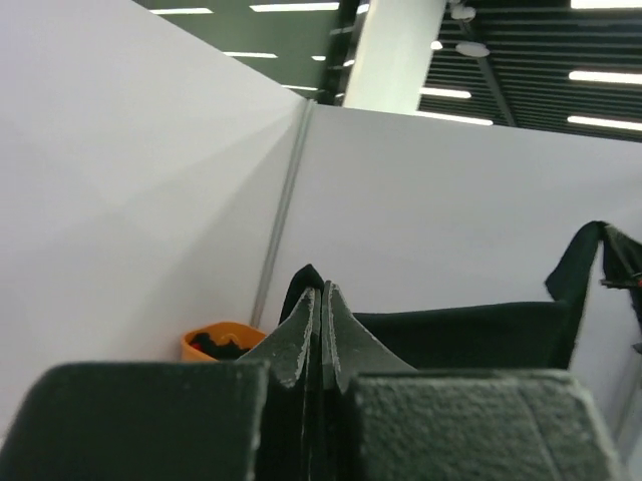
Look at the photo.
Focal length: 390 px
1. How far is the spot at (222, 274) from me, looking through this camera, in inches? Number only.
47.5
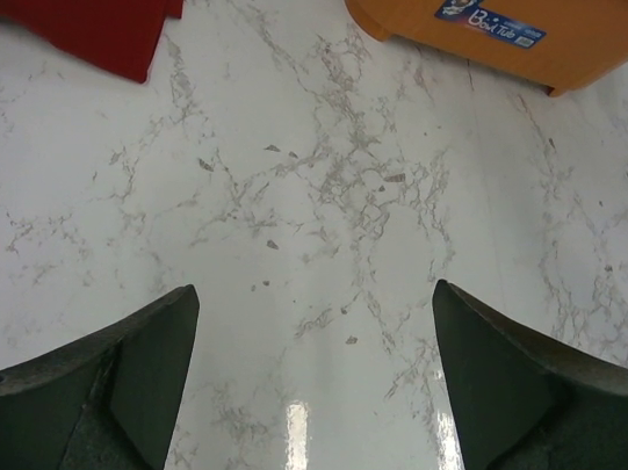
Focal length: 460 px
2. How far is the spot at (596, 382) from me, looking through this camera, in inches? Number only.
2.8
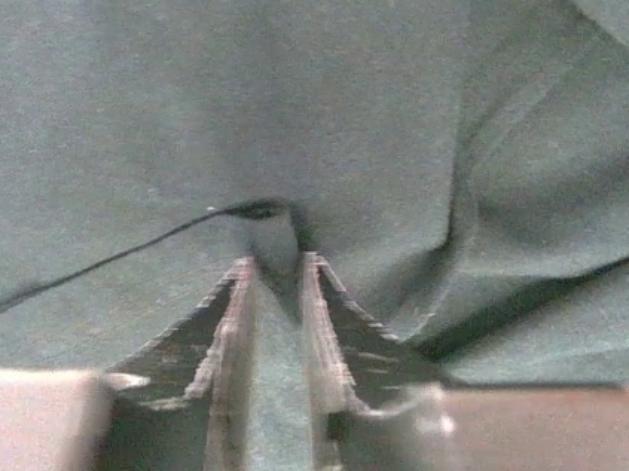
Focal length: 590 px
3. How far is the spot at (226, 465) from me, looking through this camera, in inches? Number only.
3.7
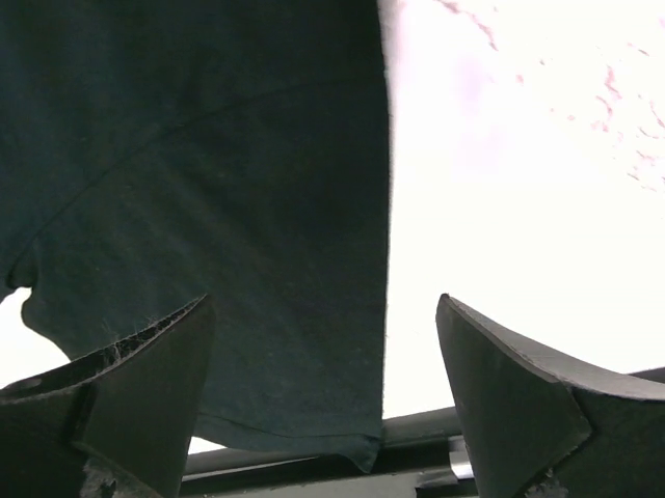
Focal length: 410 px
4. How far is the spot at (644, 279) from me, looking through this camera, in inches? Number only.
6.3
